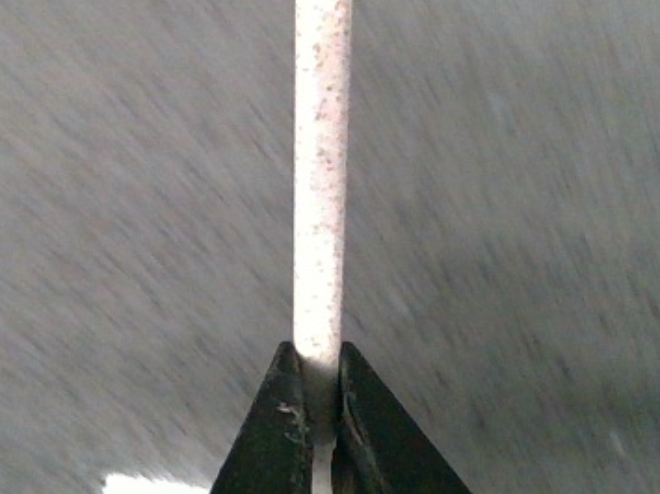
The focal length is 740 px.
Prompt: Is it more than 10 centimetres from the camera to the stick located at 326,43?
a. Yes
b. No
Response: b

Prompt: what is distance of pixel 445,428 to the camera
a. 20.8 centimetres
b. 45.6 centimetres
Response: a

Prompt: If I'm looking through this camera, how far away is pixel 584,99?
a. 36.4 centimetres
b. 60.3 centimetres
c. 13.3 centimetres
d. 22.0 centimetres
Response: d

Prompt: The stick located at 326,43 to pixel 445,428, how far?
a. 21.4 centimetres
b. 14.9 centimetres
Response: b

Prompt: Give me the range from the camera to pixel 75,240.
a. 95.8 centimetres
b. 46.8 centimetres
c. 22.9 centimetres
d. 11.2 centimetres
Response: c

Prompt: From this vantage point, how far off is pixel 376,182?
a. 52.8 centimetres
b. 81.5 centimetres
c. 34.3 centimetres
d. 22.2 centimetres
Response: d

